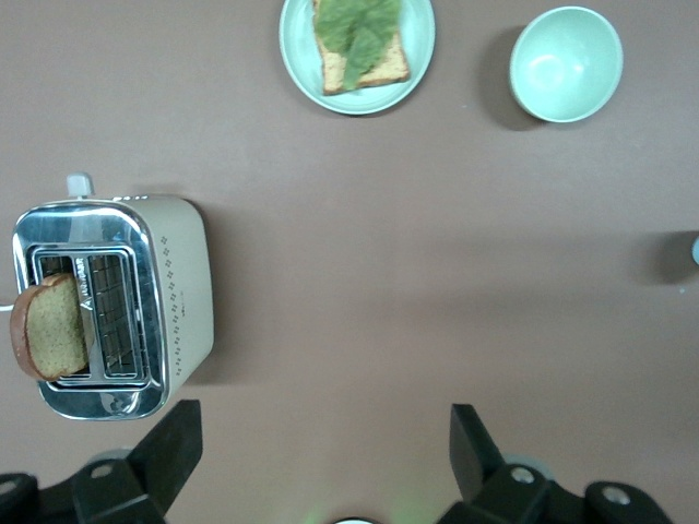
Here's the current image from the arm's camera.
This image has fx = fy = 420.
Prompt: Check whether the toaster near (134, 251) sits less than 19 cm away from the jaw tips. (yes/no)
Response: no

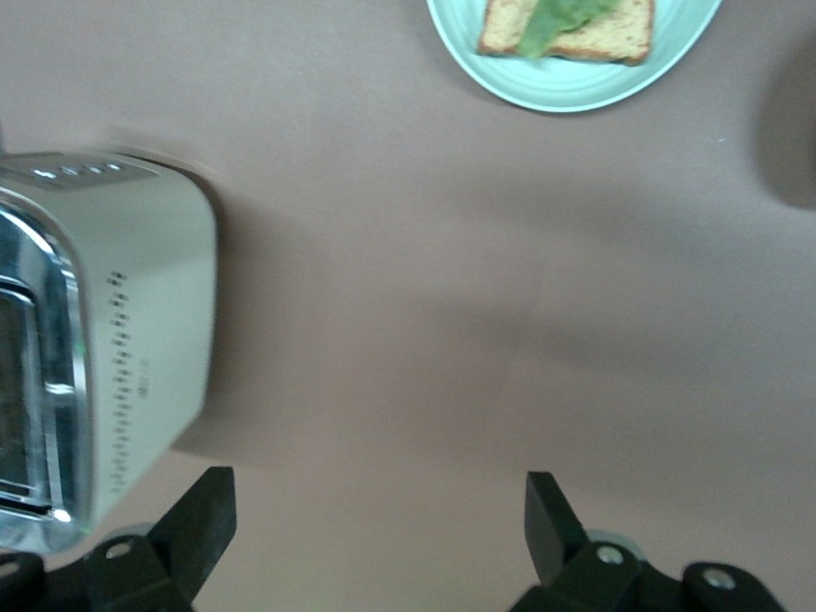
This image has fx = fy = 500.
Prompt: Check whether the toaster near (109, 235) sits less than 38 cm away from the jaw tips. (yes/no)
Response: yes

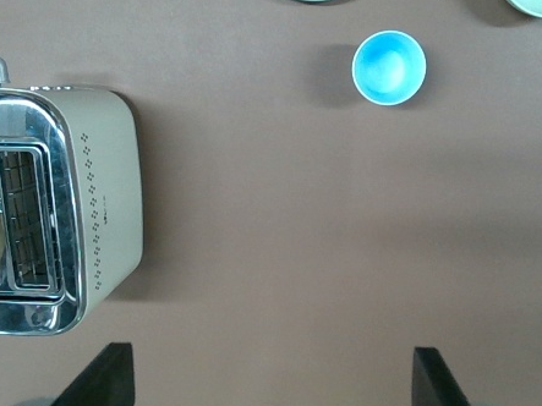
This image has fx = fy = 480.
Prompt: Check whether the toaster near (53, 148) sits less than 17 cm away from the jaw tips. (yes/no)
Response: no

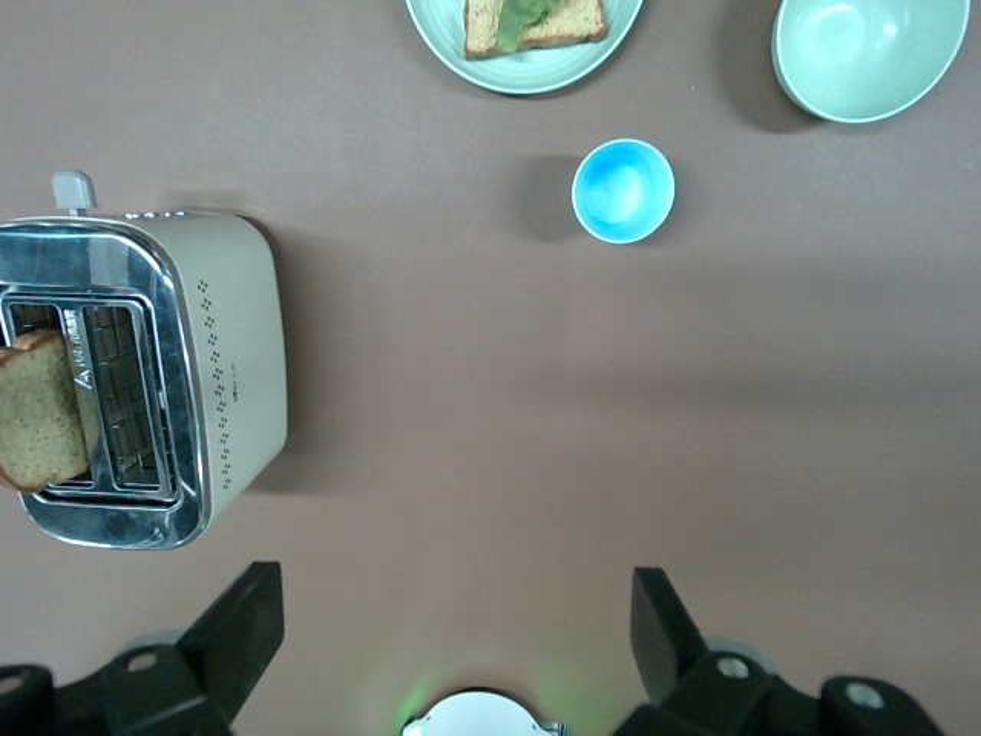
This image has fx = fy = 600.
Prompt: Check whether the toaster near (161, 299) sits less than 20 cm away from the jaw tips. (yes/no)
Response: no

